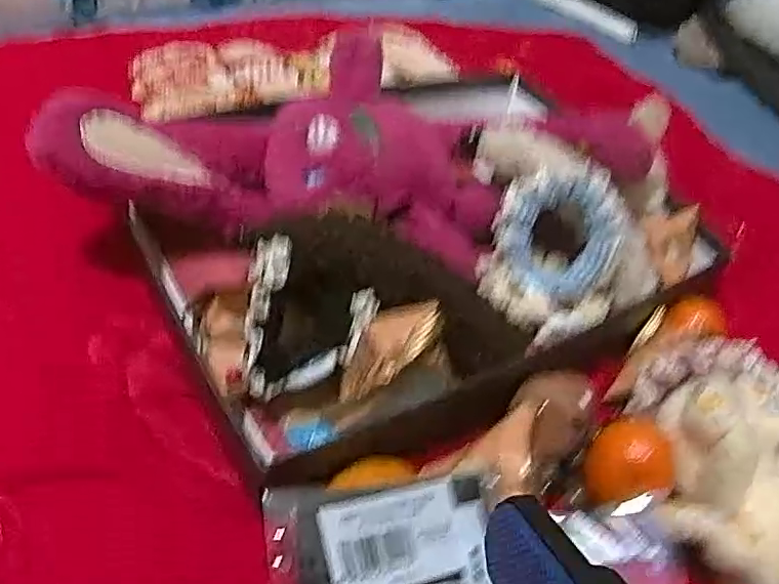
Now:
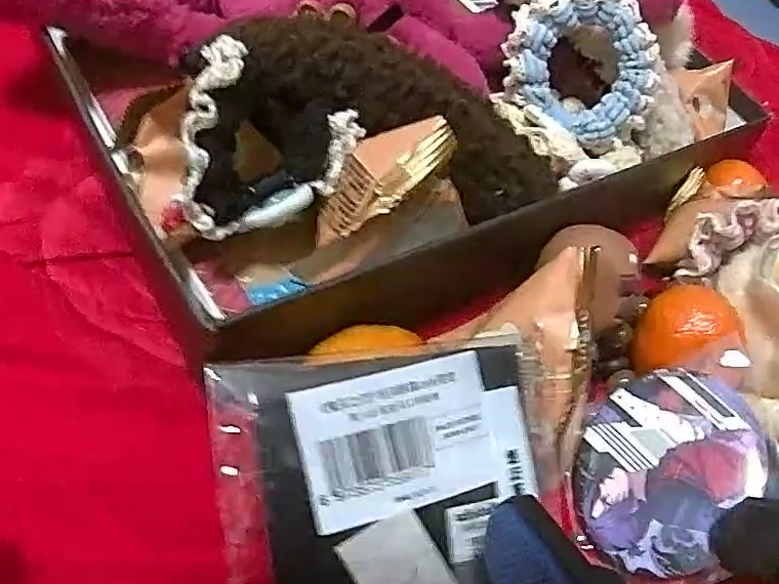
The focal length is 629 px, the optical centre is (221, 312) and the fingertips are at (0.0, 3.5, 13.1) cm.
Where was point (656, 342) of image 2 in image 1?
[602, 464]
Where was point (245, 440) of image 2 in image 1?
[286, 540]
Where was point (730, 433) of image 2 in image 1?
[646, 560]
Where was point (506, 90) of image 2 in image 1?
[494, 261]
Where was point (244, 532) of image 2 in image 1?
out of view
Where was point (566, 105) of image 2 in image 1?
[546, 263]
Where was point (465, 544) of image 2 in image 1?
out of view
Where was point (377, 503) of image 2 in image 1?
[378, 583]
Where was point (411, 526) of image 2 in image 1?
out of view
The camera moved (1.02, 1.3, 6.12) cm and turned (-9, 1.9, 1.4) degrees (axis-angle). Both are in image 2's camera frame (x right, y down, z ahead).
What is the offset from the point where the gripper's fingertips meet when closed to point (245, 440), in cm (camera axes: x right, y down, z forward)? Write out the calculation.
Match in image 1: (286, 540)
Lens distortion: too large to triangulate
Depth by eye ~ 12.8 cm
Right of the camera = (x - centre x) * depth / focal length = (245 - 221) * 12.8 / 629 = 0.5 cm
Down from the camera = (y - centre y) * depth / focal length = (440 - 312) * 12.8 / 629 = 2.6 cm
Offset = (right, down, depth) - fingertips = (0.5, 2.6, 12.8) - (0.0, 3.5, 13.1) = (0.5, -0.9, -0.3) cm
Between the fingers? yes
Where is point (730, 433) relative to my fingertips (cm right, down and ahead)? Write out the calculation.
Match in image 1: (646, 560)
Lens distortion: too large to triangulate
Depth by eye ~ 12.2 cm
Right of the camera ~ 13.3 cm
Down from the camera ~ 3.2 cm
Offset = (right, down, depth) - fingertips = (13.3, 3.2, 12.2) - (0.0, 3.5, 13.1) = (13.3, -0.3, -0.9) cm
Between the fingers? no
